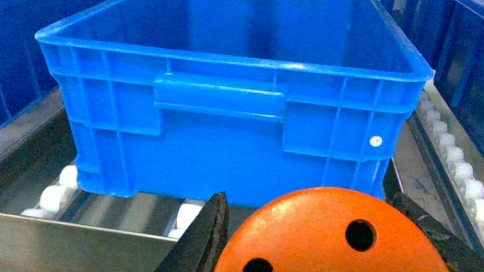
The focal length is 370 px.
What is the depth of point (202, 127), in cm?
31.5
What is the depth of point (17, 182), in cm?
42.9
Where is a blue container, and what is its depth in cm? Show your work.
Pixel: (254, 86)
Edges: (53, 74), (416, 100)
Span in pixels = sqrt((416 - 53)^2 + (100 - 74)^2) = 364 px
Actual span: about 29.6 cm
Distance = focal length * actual span / span in pixels = 370 * 29.6 / 364 = 30.1 cm
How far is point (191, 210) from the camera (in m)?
0.374
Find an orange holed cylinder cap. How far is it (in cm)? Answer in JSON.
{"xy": [326, 270], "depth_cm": 6.4}
